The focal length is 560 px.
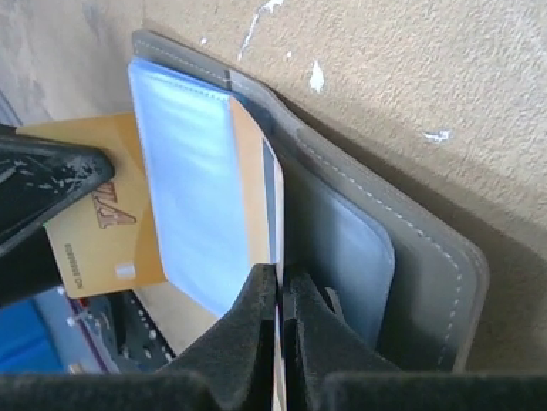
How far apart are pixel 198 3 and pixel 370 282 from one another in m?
0.10

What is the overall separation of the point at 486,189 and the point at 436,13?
1.33 inches

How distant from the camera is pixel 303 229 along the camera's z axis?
150 mm

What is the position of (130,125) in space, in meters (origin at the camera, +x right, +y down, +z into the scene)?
(-0.058, -0.032, 0.227)

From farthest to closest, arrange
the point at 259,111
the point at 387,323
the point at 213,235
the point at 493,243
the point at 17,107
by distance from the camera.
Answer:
the point at 17,107, the point at 213,235, the point at 259,111, the point at 387,323, the point at 493,243

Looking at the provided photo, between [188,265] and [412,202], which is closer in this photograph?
[412,202]

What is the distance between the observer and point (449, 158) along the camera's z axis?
0.11 meters

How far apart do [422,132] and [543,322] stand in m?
0.04

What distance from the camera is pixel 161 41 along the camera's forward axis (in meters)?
0.19

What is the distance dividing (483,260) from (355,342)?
3.4cm

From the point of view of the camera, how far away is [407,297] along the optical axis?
0.12 m

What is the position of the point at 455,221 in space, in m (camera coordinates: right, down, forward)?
(0.038, 0.003, 0.114)

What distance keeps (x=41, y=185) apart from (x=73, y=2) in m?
0.09

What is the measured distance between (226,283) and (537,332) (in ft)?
0.37

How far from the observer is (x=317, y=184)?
0.457ft

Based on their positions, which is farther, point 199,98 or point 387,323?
point 199,98

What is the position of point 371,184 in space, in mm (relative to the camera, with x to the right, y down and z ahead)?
(22, -5, 124)

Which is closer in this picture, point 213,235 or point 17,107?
point 213,235

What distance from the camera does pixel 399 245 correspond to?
12.1 cm

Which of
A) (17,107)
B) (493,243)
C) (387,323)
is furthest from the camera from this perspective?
(17,107)

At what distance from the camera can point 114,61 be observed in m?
0.24

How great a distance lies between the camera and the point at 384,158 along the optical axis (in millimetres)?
125

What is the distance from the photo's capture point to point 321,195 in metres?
0.14
